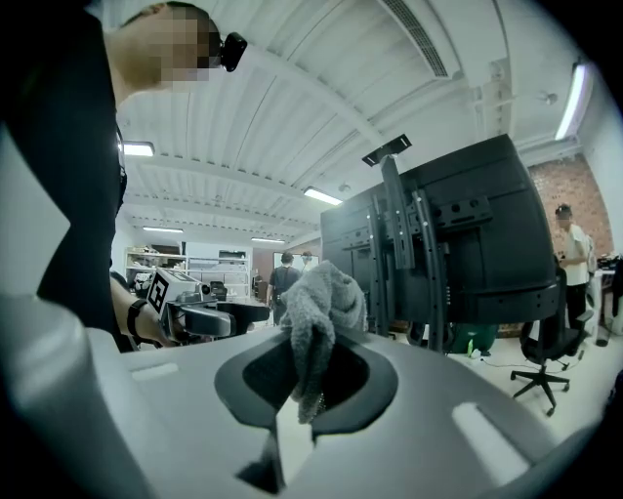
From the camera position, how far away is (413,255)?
1.597ft

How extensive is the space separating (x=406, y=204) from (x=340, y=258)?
0.503m

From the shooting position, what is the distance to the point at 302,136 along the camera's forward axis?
1.602 metres

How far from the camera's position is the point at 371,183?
260.4cm

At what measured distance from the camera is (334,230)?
38.48 inches

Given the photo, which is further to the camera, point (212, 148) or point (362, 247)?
point (212, 148)

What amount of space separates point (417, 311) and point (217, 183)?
10.635ft

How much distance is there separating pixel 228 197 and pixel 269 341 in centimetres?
357.0

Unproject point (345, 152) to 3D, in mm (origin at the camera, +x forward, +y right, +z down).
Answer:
(1891, 489, -1405)

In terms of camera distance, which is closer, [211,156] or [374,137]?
[374,137]

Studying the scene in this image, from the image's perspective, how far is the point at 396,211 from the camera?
1.797 feet

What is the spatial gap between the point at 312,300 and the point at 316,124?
6.626 feet

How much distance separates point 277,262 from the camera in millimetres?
2850

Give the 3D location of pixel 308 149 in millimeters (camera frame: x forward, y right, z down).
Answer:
(1848, -49, -1405)

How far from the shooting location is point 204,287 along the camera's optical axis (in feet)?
0.710

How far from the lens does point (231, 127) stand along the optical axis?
1.337 meters

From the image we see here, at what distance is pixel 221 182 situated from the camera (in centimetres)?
234.9

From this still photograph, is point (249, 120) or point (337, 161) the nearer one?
point (249, 120)

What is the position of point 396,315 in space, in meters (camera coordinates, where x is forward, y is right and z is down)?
(0.558, 0.371, 0.289)

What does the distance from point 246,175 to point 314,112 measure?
1489 millimetres

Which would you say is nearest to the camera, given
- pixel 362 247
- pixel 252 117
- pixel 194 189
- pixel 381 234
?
pixel 381 234

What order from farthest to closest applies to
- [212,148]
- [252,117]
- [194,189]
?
[194,189], [212,148], [252,117]

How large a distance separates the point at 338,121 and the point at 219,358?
2067mm
